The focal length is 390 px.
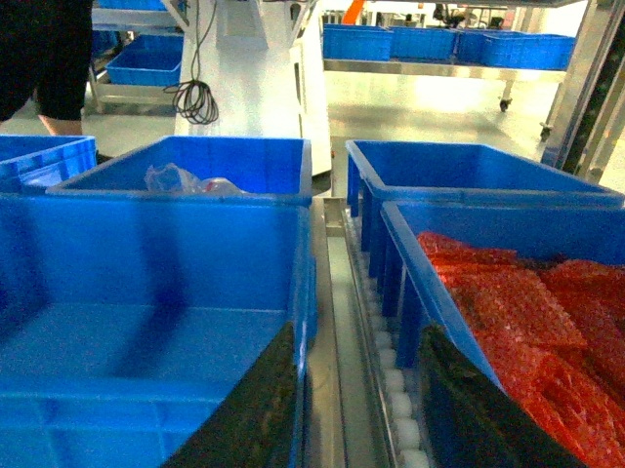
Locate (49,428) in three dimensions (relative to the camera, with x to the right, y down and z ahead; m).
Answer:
(-0.146, 0.100, 0.210)

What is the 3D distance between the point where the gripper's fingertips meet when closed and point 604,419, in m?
0.30

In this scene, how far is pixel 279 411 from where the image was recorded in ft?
0.24

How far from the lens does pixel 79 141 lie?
0.90 meters

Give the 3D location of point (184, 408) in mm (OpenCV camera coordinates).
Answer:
(-72, 87, 206)

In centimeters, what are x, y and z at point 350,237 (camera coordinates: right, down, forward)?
(6.5, -1.3, 84.5)

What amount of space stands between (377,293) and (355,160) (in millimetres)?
277

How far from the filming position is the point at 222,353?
470mm

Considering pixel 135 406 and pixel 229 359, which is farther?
pixel 229 359

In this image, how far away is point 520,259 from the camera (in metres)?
0.52

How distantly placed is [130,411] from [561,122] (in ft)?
2.84

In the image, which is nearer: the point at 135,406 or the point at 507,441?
the point at 507,441

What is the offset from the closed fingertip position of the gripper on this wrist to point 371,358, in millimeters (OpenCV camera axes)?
(59, 129, 413)

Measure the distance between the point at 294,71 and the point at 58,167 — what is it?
720 mm

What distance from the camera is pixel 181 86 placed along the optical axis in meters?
1.19

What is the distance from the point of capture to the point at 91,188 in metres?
0.61

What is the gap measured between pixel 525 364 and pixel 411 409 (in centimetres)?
13.7

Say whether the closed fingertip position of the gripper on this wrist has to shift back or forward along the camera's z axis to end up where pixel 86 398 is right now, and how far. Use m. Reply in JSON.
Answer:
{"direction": "forward", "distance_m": 0.097}

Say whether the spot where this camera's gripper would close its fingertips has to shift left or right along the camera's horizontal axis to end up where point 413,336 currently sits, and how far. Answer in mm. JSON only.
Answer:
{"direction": "right", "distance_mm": 94}

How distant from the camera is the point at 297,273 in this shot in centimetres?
31.4

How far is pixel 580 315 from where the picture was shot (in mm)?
417

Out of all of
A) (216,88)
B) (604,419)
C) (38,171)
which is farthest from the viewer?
(216,88)

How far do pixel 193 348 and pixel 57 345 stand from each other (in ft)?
0.55

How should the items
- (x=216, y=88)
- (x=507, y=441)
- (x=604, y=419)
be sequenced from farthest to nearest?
1. (x=216, y=88)
2. (x=604, y=419)
3. (x=507, y=441)

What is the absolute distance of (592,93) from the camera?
71.2cm

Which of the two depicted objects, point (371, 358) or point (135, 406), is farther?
point (371, 358)

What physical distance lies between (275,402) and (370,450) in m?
0.38
